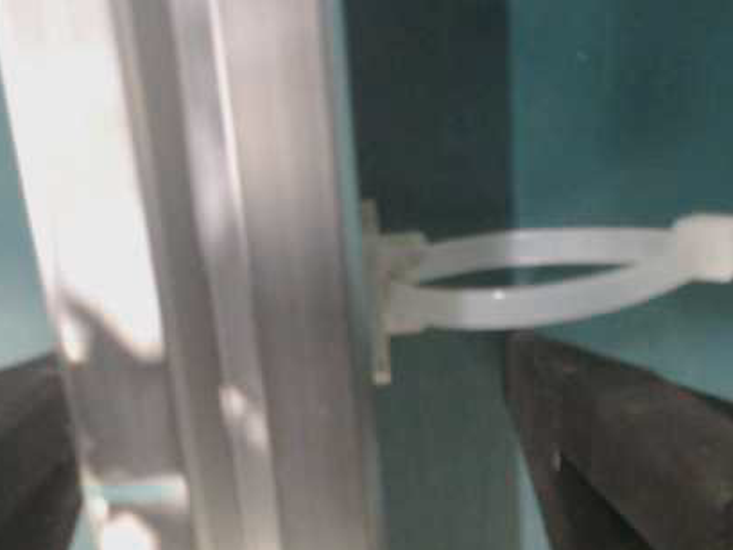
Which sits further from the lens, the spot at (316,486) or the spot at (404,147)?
spot at (404,147)
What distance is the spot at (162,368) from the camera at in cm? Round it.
11
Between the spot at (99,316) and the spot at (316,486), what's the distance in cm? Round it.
3
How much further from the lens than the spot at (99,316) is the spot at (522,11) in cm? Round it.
5
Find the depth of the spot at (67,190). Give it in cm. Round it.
11
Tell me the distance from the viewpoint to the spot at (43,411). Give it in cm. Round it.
12
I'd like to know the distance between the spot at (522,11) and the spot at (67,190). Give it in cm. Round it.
8
